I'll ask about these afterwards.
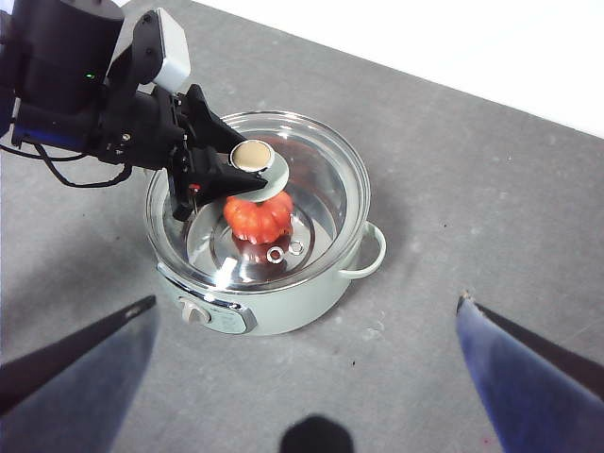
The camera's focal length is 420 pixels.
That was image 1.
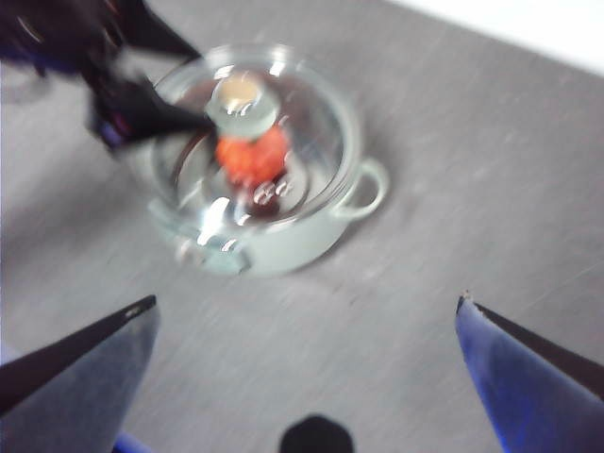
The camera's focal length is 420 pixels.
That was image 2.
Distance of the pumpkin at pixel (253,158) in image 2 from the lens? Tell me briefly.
Depth: 45.9 cm.

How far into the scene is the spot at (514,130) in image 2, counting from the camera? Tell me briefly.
Around 61.5 cm.

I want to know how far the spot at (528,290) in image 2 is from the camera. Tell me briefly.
About 50.9 cm from the camera.

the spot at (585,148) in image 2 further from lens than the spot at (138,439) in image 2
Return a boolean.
True

